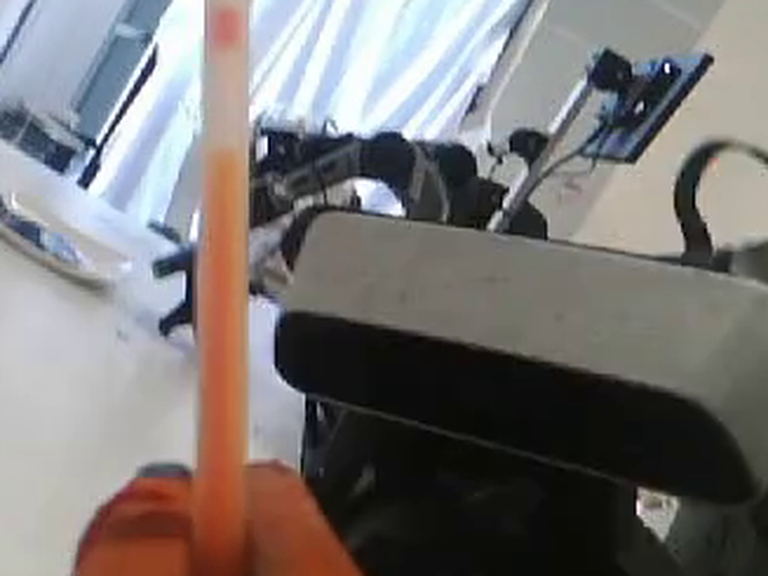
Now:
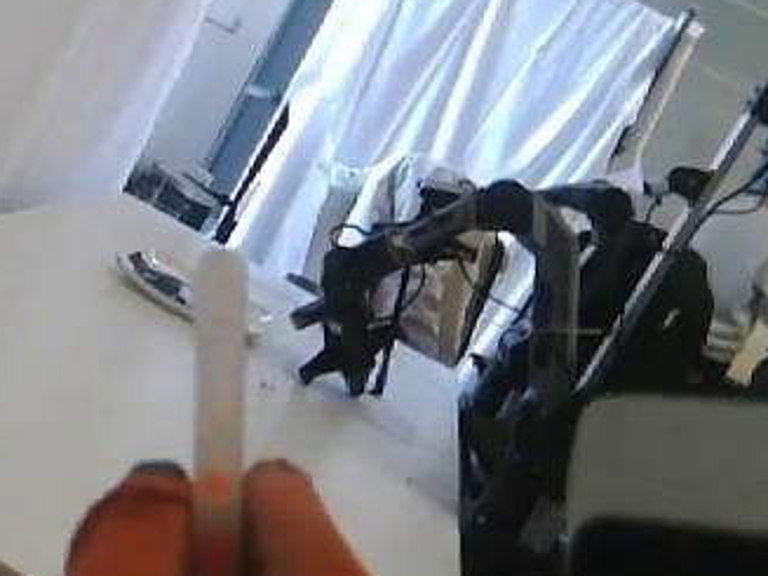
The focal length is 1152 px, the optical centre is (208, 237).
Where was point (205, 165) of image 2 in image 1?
[72, 106]
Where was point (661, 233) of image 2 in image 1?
[502, 192]
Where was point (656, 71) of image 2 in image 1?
[510, 30]
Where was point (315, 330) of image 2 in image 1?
[176, 280]
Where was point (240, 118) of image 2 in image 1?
[109, 58]
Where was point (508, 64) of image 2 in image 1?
[373, 13]
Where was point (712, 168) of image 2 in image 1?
[550, 130]
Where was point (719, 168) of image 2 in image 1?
[557, 130]
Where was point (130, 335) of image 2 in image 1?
out of view
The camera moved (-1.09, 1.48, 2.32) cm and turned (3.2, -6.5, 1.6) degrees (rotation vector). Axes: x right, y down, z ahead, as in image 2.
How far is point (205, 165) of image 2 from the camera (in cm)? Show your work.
Match in image 1: (72, 106)
Lens distortion: small
Without the rotation = (72, 106) rotated by (-3.2, 6.5, -1.6) degrees = (201, 174)
Disparity in y = 174 - 165 = 9 px, too small to triangulate
Estimated depth ~ 534.2 cm
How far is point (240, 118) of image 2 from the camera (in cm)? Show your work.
Match in image 1: (109, 58)
Lens distortion: small
Without the rotation = (109, 58) rotated by (-3.2, 6.5, -1.6) degrees = (236, 125)
Disparity in y = 125 - 118 = 7 px, too small to triangulate
Estimated depth ~ 529.5 cm
